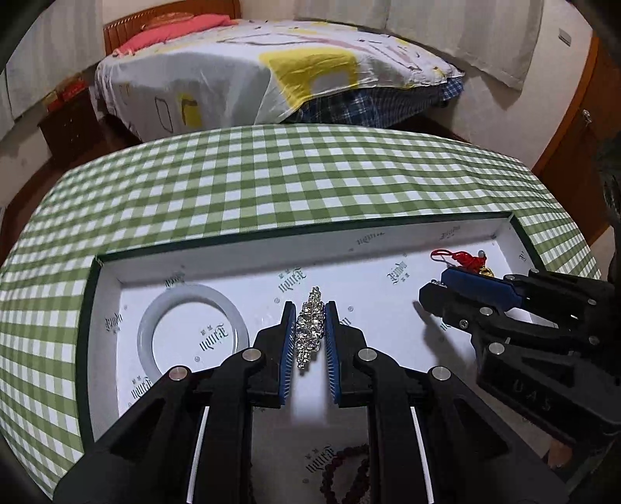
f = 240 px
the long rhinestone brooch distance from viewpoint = 12.4 centimeters
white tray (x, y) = (272, 252)
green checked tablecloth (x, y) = (272, 175)
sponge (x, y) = Not found
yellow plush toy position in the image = Not visible
